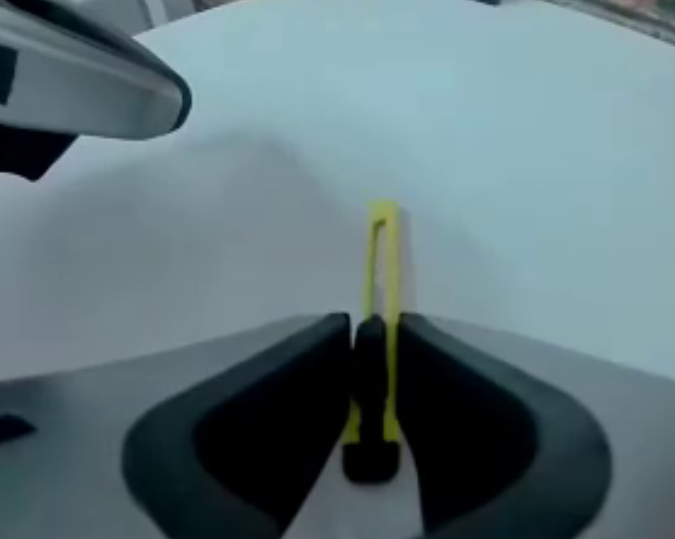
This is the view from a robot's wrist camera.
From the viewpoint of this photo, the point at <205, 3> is 126.8 centimetres away.
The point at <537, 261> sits 13.8 centimetres from the camera.
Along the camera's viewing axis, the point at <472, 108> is 19.2 centimetres out.
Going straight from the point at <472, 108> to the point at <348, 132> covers 7.7 centimetres.
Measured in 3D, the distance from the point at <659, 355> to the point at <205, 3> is 178.6 centimetres.
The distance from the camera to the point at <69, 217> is 19.1 centimetres.
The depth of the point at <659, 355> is 10.9 centimetres.
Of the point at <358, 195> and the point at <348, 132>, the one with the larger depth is the point at <348, 132>.
